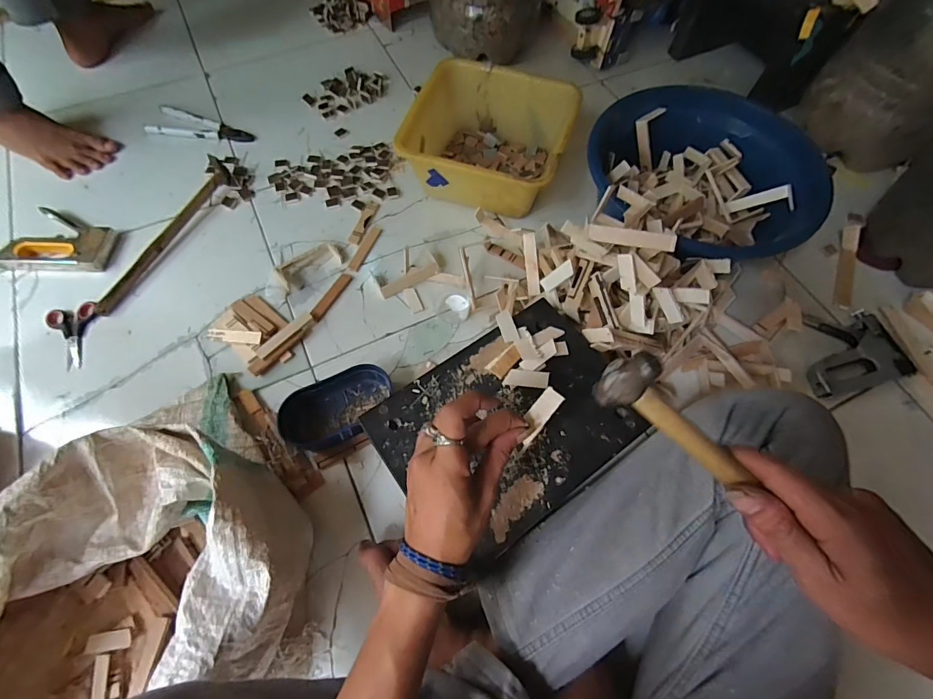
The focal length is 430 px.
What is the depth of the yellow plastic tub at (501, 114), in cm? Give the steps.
Edge pixels: (405, 115), (562, 157)
Physical span across the view ≈ 28.7 cm
Span in pixels = sqrt((562 - 405)^2 + (157 - 115)^2) = 163 px
Depth = focal length * physical span / span in pixels = 430 * 28.7 / 163 = 75.7 cm
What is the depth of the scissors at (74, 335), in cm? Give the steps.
Edge pixels: (80, 305), (80, 368)
Physical span across the view ≈ 10.0 cm
Span in pixels = 368 - 305 = 63 px
Depth = focal length * physical span / span in pixels = 430 * 10.0 / 63 = 68.3 cm
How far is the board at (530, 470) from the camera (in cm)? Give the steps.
Edge pixels: (402, 491), (603, 354)
Physical span across the view ≈ 27.9 cm
Span in pixels = sqrt((603 - 402)^2 + (491 - 354)^2) = 243 px
Depth = focal length * physical span / span in pixels = 430 * 27.9 / 243 = 49.4 cm
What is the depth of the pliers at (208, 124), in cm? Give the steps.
Edge pixels: (144, 126), (256, 139)
Physical span across the view ≈ 22.9 cm
Span in pixels = sqrt((256 - 144)^2 + (139 - 126)^2) = 113 px
Depth = focal length * physical span / span in pixels = 430 * 22.9 / 113 = 87.1 cm
